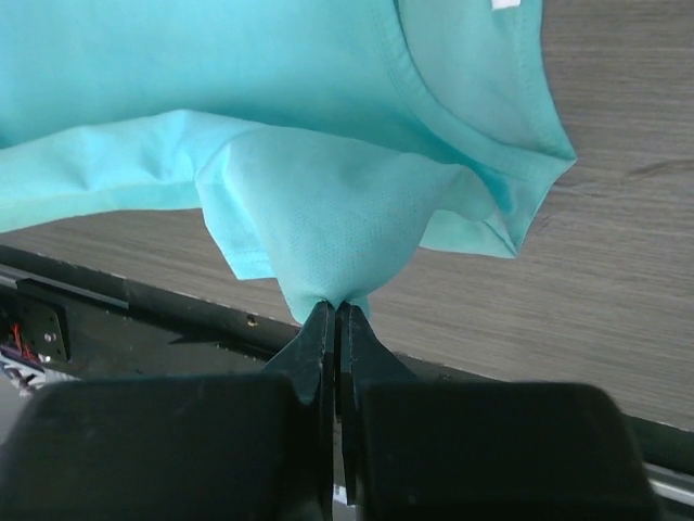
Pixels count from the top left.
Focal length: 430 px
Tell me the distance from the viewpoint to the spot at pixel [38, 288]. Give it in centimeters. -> 44.1 centimeters
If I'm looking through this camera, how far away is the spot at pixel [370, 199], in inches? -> 6.1 inches
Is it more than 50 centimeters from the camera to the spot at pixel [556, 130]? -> no
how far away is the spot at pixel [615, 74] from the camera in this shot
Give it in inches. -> 8.0 inches
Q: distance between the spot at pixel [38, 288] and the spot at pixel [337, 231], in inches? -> 17.2 inches
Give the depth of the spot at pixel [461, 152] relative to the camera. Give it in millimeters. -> 240 millimeters
